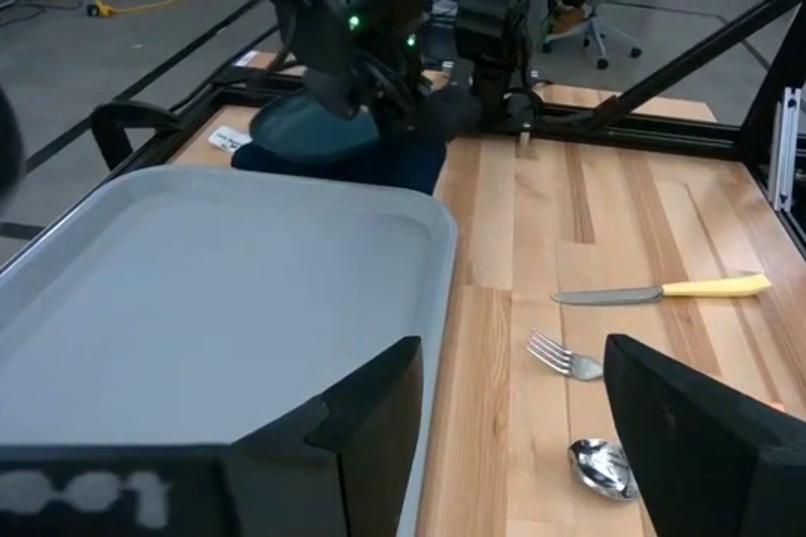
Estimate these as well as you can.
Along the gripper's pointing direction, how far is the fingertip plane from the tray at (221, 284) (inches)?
11.7 inches.
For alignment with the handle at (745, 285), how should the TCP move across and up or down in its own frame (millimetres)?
Right: 252 millimetres, then down: 116 millimetres.
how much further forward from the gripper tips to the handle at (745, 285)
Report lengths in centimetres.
34.1 centimetres.
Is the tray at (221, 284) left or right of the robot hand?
Left.
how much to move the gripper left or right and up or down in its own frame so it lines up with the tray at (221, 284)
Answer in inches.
Left: 9.2 inches, then down: 3.9 inches.
